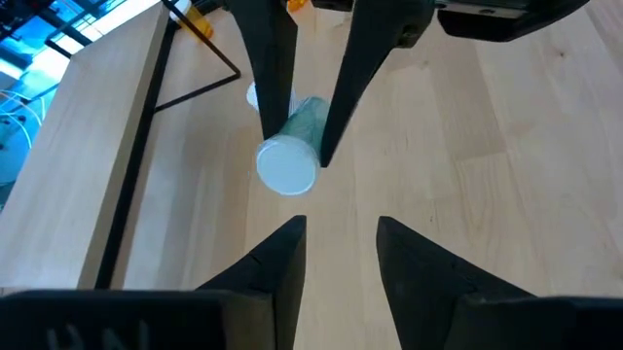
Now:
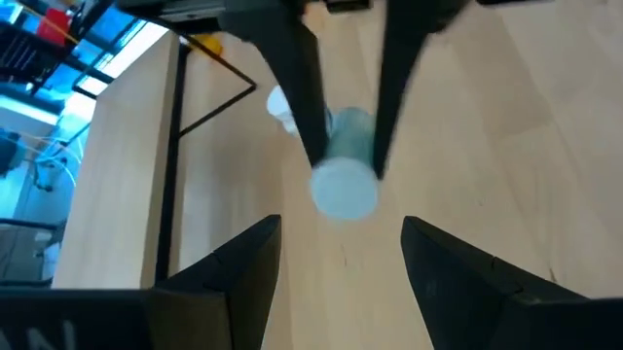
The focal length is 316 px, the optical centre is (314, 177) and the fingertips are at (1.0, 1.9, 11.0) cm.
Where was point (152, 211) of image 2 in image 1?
[112, 182]
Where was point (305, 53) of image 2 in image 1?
[280, 36]
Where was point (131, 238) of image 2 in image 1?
[85, 208]
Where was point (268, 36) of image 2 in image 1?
[248, 11]
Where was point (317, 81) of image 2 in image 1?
[290, 66]
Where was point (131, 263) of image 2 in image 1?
[77, 244]
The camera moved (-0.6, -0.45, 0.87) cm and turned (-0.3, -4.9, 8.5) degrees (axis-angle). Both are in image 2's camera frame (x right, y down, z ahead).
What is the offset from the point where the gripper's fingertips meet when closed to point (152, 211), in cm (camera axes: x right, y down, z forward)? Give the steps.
In image 1: (112, 182)
Lens distortion: small
Corrected for the turn = (112, 182) rotated by (0.3, 4.9, -8.5) degrees = (151, 207)
Shift in y = 207 − 211 = -4 px, too small to triangulate
Estimated depth ≈ 29.3 cm
Right of the camera ≈ -15.2 cm
Down from the camera ≈ 3.1 cm
Offset = (right, down, depth) − fingertips = (-15.2, 3.1, 29.3) − (1.0, 1.9, 11.0) = (-16.2, 1.2, 18.3) cm
Between the fingers? no
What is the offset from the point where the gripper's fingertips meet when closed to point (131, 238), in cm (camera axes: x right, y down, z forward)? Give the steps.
In image 1: (85, 208)
Lens distortion: small
Corrected for the turn = (85, 208) rotated by (0.3, 4.9, -8.5) degrees = (130, 234)
Shift in y = 234 − 238 = -4 px, too small to triangulate
Estimated depth ≈ 29.3 cm
Right of the camera = (x − centre x) × depth ÷ focal length = (131 − 314) × 29.3 ÷ 316 = -17.0 cm
Down from the camera = (y − centre y) × depth ÷ focal length = (238 − 177) × 29.3 ÷ 316 = 5.7 cm
Offset = (right, down, depth) − fingertips = (-17.0, 5.7, 29.3) − (1.0, 1.9, 11.0) = (-18.0, 3.8, 18.3) cm
Between the fingers? no
